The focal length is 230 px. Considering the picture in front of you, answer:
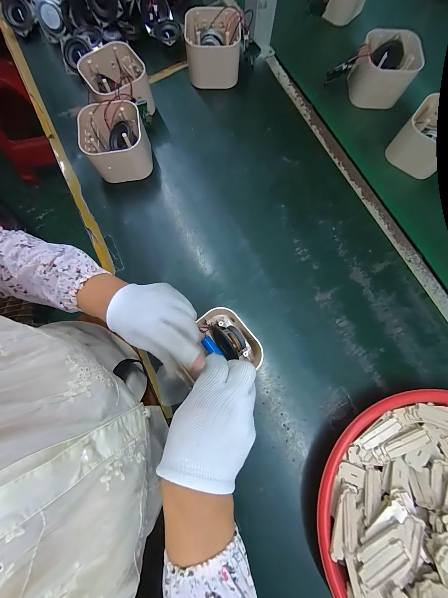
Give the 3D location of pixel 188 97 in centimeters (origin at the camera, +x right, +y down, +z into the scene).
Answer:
(-6.4, -36.2, 40.7)

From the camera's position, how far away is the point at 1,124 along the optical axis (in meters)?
0.911

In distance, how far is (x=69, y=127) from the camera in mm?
396

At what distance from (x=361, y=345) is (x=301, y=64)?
25.08 inches

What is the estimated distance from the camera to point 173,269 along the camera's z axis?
347 millimetres

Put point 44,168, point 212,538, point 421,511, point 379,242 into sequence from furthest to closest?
point 44,168
point 379,242
point 421,511
point 212,538

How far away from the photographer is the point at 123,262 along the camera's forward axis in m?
0.348

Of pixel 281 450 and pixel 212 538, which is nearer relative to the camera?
pixel 212 538

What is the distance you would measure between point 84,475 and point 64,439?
31 mm

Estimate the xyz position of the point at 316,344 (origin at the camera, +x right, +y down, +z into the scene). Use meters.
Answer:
(0.132, 0.065, 0.322)

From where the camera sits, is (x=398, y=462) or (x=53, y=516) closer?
(x=53, y=516)

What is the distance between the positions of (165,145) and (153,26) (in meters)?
0.228

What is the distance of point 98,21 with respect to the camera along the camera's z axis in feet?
1.295

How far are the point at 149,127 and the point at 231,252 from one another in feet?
0.880

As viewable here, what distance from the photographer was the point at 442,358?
0.315 meters

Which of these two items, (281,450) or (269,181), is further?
(269,181)

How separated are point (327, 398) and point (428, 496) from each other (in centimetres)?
14.2

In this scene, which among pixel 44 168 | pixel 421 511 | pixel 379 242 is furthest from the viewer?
pixel 44 168

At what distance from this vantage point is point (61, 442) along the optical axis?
0.174 meters

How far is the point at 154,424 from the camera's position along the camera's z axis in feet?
1.147

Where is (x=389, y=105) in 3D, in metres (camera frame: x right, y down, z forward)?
(0.298, -0.346, 0.405)

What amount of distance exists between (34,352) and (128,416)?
10.9 centimetres

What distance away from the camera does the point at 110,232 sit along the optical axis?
1.167 ft
